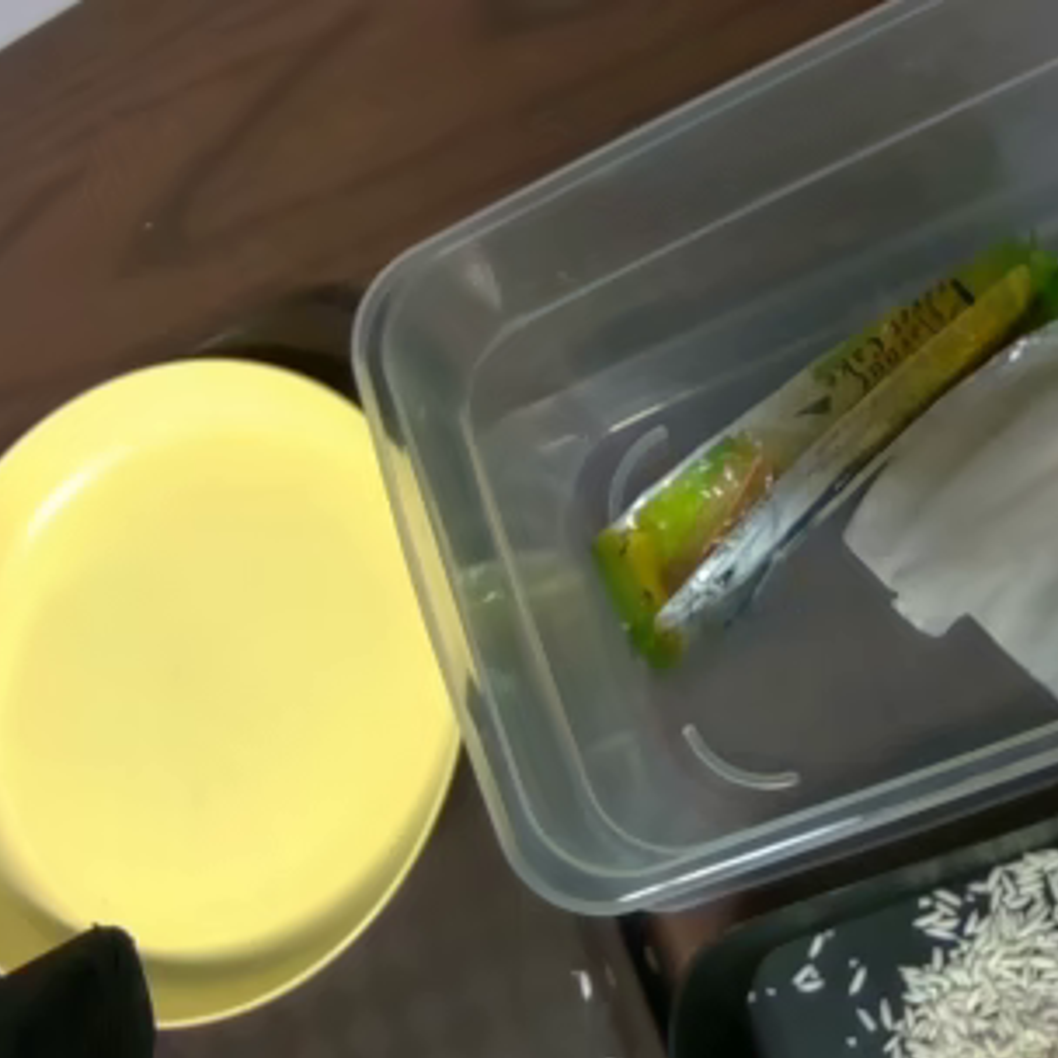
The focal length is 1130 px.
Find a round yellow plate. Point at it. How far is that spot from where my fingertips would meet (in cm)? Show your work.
Where the fingertips would meet: pixel (627, 1035), depth ≈ 9.5 cm
Round yellow plate: pixel (172, 732), depth ≈ 32.9 cm
Ahead = object depth - fingertip depth = 32.9 - 9.5 = 23.4 cm
Right of the fingertips ≈ -13.4 cm
Down from the fingertips ≈ -0.2 cm
Straight-line distance = √(ahead² + right² + down²) = √(23.4² + (-13.4)² + (-0.2)²) = 27.0 cm
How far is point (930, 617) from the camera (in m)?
0.264
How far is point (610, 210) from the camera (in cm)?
22.2
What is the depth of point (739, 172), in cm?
22.4
